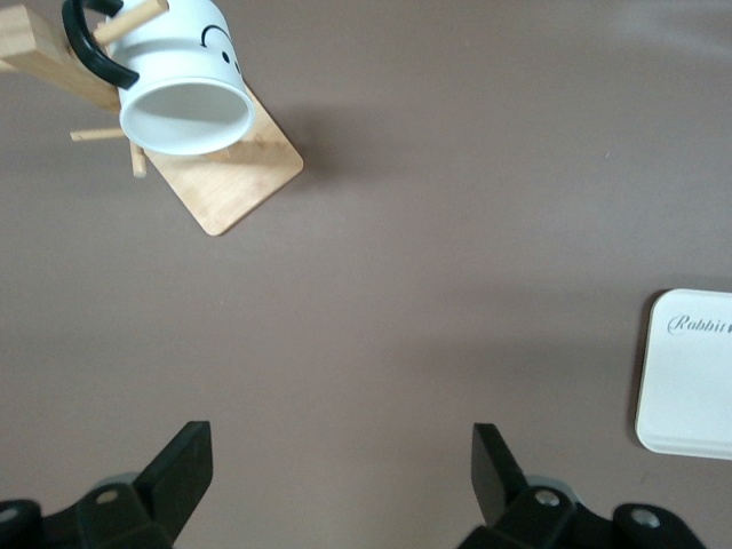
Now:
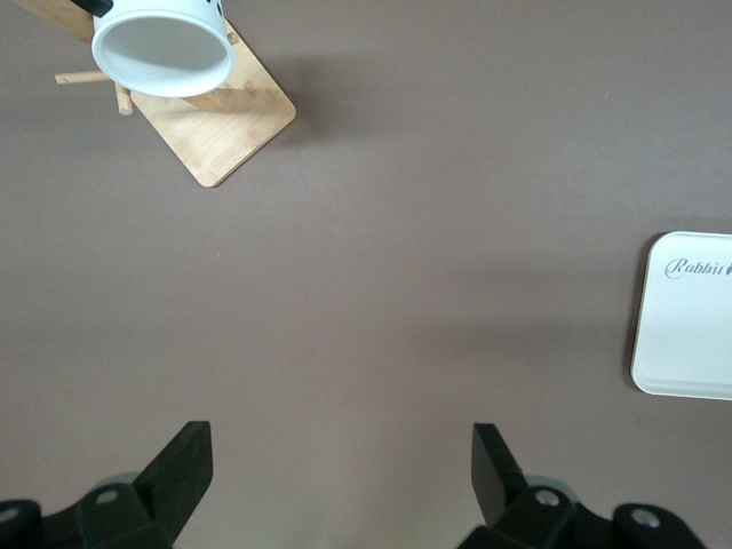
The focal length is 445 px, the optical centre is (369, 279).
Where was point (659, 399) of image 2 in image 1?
[665, 458]
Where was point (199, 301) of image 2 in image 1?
[200, 348]
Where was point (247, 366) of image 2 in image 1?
[246, 415]
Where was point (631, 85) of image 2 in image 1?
[631, 146]
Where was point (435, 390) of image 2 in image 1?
[436, 444]
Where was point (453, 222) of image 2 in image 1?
[457, 275]
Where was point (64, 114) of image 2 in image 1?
[74, 161]
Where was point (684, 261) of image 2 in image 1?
[686, 318]
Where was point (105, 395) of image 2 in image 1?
[99, 442]
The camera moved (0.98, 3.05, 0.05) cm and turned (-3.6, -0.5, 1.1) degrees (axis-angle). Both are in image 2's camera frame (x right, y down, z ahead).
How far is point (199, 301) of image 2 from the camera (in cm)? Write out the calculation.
Match in image 1: (200, 348)
Lens distortion: small
Without the rotation = (200, 348) rotated by (3.6, 0.5, -1.1) degrees = (207, 323)
Parallax in y = 323 - 301 = 22 px
Pixels from centre = 323 - 279 = 44 px
Depth = (focal length · move down - pixels from centre · move ahead) / parallax = (445 · 3.05 - 44 · 0.05) / 22 = (1357.25 - 2.2) / 22 = 1355.05 / 22 = 61.6 cm
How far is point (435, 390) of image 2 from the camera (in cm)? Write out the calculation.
Match in image 1: (436, 444)
Lens distortion: small
Without the rotation = (436, 444) rotated by (3.6, 0.5, -1.1) degrees = (441, 412)
Parallax in y = 412 - 390 = 22 px
Pixels from centre = 412 - 279 = 133 px
Depth = (focal length · move down - pixels from centre · move ahead) / parallax = (445 · 3.05 - 133 · 0.05) / 22 = (1357.25 - 6.65) / 22 = 1350.6 / 22 = 61.4 cm
